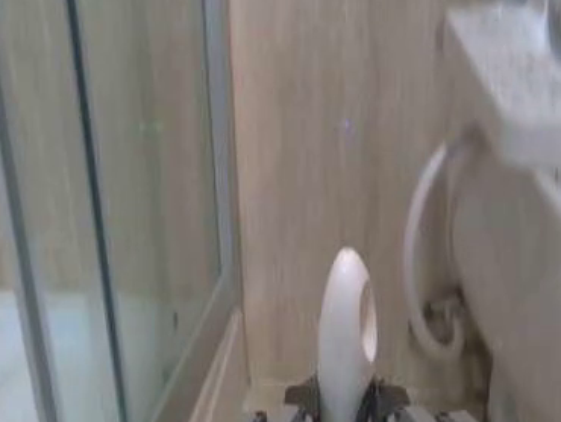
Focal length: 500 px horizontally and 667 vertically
So how far away from us is the spot at <141, 20> in this picture in inches? Answer: The depth is 23.5 in.
What depth would a depth sensor at the camera report for the spot at <146, 339> in inches? Answer: Roughly 22.8 in.
Compute the norm of the vector from the spot at <53, 182> to the spot at <281, 348>. I need it in inches. Answer: 18.1 in
Tell me if the spot at <53, 182> is farther away than the spot at <320, 5>. (Y/N) Answer: N
How far off is the spot at <152, 76> from whoever took this picture in inches? Answer: The camera is 25.1 in from the spot at <152, 76>.
depth from camera for the spot at <281, 348>
I need it in inches. Answer: 31.4 in, roughly.
